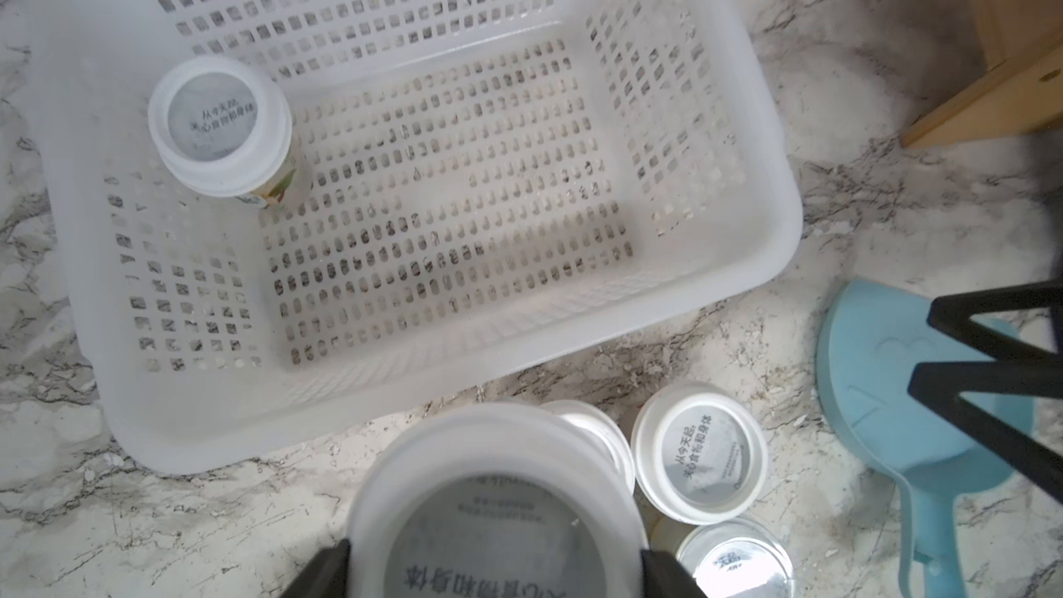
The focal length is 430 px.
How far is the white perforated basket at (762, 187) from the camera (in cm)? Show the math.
True span ≈ 35.1 cm
Edge pixels: (54, 223), (751, 45)
Apparent span = √((751 - 54)² + (223 - 45)²) = 719 px
Distance from the camera = focal length · true span / apparent span = 430 · 35.1 / 719 = 21.0 cm
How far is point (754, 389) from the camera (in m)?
0.315
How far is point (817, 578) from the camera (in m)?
0.301
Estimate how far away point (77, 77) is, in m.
0.217
